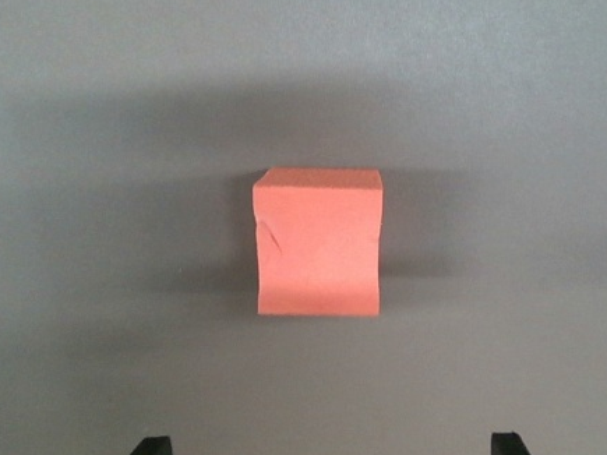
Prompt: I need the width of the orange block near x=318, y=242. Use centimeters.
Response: 6.0

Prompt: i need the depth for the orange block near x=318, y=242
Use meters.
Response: 0.266

